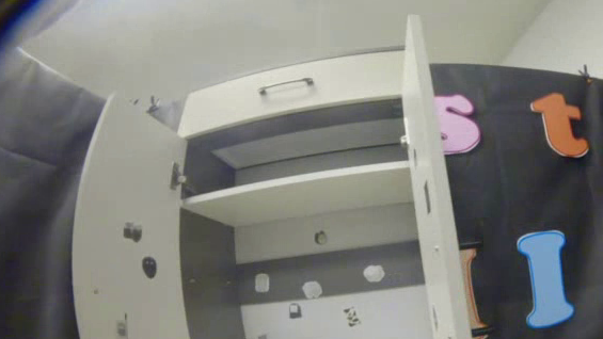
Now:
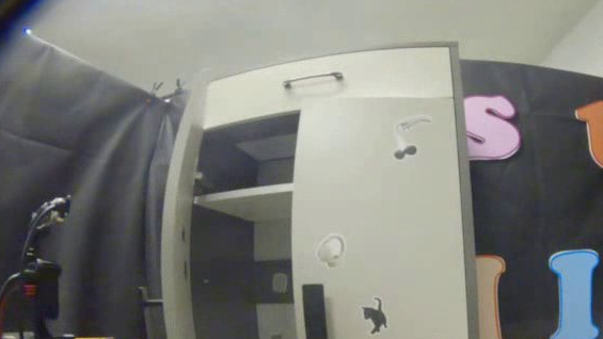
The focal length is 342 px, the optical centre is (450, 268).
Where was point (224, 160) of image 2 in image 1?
[203, 167]
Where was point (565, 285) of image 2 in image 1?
[534, 266]
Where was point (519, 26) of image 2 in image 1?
[474, 29]
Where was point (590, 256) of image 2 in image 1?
[556, 237]
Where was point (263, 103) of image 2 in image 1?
[240, 110]
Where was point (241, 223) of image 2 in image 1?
[223, 227]
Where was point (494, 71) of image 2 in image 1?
[452, 73]
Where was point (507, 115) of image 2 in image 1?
[466, 112]
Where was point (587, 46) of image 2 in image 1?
[540, 45]
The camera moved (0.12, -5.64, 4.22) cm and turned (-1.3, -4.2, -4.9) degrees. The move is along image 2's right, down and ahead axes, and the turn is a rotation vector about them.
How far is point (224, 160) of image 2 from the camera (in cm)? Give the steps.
Match in image 1: (203, 167)
Lens distortion: too large to triangulate
Estimated depth: about 58.3 cm
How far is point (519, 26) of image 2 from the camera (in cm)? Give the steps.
Match in image 1: (474, 29)
Lens distortion: too large to triangulate
Estimated depth: about 175.3 cm
